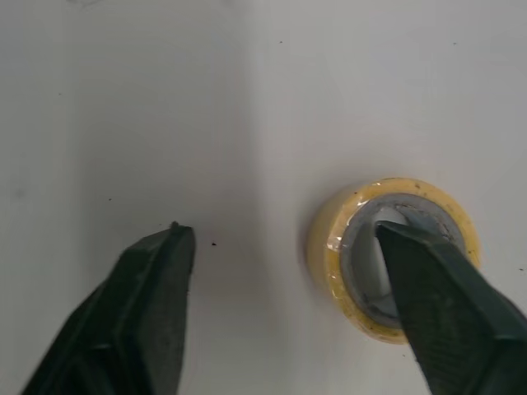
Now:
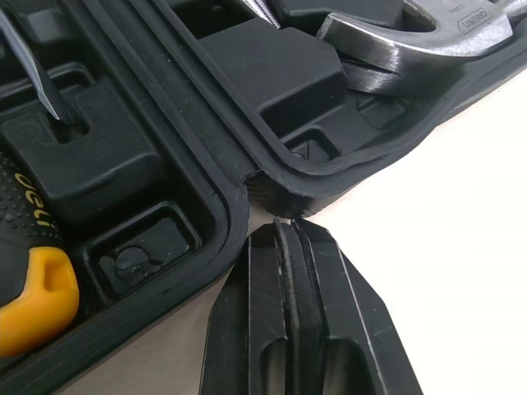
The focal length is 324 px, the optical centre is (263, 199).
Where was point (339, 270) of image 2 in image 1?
on the gripper
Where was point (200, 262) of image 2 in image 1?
moved
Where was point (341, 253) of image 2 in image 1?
moved
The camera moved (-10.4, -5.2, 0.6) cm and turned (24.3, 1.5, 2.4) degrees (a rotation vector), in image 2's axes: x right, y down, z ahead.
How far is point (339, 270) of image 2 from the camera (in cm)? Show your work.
In image 1: it moves with the camera, so can't triangulate
Depth: about 6.8 cm
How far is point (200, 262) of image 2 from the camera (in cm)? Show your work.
In image 1: it moved, so can't triangulate
Depth: about 7.0 cm
